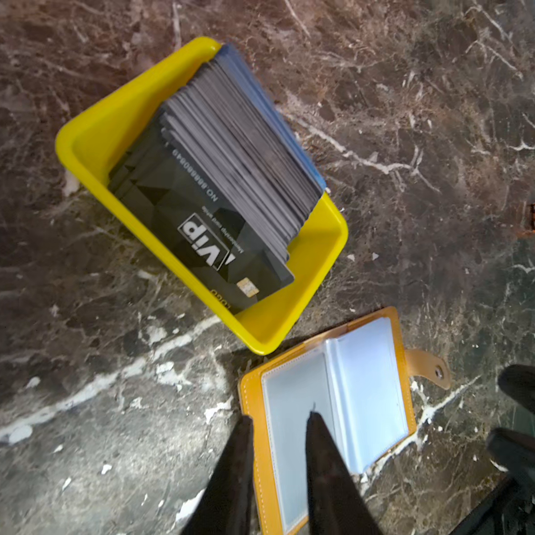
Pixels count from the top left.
The marble lies roughly 117mm from the fingertips.
Only counting the approach direction, the yellow tray at (96,136) is forward of the fingertip plane by 80mm.
The yellow tray at (96,136) lies to the gripper's left.
